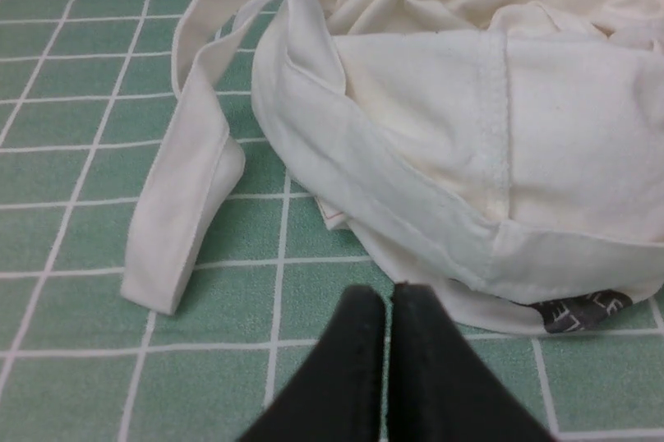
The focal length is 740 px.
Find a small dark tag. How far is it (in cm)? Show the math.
Pixel: (580, 311)
Edges: (542, 320), (632, 303)
Apparent span = sqrt((632 - 542)^2 + (320 - 303)^2) = 92 px
True span: about 3.3 cm
Depth = focal length * true span / apparent span = 740 * 3.3 / 92 = 26.5 cm
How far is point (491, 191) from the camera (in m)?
0.242
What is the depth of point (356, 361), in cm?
9.0
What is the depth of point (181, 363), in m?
0.268
